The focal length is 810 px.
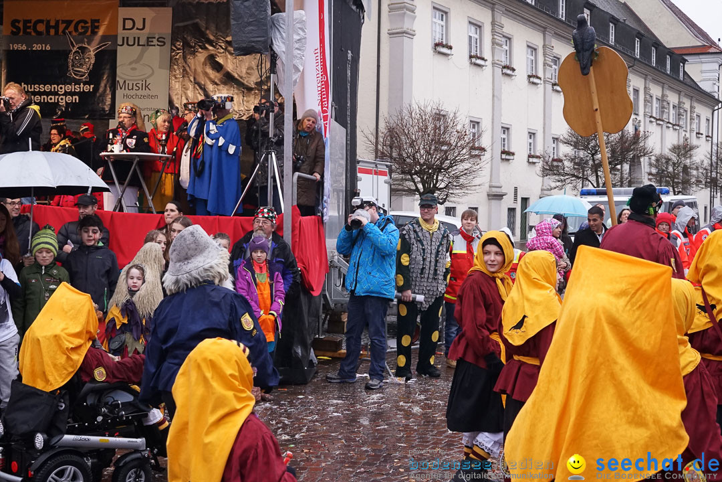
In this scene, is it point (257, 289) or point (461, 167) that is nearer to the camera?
point (257, 289)

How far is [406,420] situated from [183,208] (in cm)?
584

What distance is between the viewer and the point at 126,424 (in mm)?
5520

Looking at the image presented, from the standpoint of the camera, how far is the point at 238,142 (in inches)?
415

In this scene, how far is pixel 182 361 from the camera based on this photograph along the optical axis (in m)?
4.62

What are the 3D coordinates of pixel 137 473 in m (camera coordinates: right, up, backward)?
(-1.50, -1.55, -5.42)

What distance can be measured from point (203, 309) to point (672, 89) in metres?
51.5

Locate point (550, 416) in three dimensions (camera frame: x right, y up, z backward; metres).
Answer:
(0.84, -0.77, -3.57)

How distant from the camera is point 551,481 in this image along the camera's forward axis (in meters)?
3.57

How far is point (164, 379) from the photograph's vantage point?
4.65m

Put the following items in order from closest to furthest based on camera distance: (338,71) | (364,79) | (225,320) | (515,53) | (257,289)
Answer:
(225,320) → (257,289) → (338,71) → (364,79) → (515,53)

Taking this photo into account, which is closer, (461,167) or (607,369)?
(607,369)

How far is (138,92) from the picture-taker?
13391mm

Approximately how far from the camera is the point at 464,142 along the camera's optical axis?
24.7m

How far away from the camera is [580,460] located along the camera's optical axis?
136 inches

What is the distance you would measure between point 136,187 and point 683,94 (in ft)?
159

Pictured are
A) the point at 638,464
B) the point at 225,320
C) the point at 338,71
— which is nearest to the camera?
the point at 638,464

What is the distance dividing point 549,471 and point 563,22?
3486 centimetres

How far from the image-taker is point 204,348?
3527 millimetres

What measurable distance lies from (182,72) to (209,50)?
0.60 meters

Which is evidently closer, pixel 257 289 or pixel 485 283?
pixel 485 283

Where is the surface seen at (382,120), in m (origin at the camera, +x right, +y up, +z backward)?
(0.70, 3.88, -26.20)

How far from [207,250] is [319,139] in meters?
5.76
